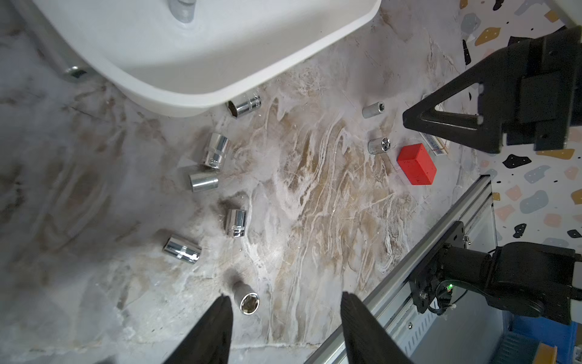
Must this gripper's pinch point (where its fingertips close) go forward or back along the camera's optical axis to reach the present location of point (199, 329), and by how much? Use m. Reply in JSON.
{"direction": "back", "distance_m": 0.022}

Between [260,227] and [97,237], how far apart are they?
0.386 feet

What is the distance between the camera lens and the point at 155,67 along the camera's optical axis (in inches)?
5.85

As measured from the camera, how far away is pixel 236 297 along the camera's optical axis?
16.6cm

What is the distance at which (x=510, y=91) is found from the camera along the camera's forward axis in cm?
14.1

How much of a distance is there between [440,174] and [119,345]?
1.612ft

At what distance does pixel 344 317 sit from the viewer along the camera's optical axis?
0.09m

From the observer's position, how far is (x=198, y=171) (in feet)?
0.55

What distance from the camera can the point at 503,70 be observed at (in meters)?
0.14

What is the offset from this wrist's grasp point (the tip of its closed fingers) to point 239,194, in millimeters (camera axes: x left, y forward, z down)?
(44, 90, -46)

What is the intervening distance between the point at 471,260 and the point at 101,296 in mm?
467

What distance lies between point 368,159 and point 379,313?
20.4cm

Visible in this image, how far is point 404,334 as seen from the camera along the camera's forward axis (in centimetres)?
32.3

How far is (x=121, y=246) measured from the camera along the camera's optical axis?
0.14m

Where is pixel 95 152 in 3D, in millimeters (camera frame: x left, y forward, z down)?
(126, 134, -23)

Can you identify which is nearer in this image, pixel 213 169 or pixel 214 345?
pixel 214 345

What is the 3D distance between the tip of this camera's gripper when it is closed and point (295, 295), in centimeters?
13.4

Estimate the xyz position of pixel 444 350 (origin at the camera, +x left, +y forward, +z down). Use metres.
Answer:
(-0.309, 0.401, 0.296)

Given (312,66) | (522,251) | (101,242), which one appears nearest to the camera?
(101,242)

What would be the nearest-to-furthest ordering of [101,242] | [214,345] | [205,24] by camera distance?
1. [214,345]
2. [101,242]
3. [205,24]

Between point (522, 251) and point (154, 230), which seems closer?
point (154, 230)

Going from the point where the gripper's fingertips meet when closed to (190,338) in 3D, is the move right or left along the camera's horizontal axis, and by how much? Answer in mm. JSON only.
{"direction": "left", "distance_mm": 33}

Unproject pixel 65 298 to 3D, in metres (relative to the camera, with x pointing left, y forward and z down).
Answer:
(0.139, 0.128, 0.064)

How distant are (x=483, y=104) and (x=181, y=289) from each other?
269 mm

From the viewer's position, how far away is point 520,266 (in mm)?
276

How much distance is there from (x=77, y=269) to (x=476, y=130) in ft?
0.99

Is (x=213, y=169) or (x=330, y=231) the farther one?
(x=330, y=231)
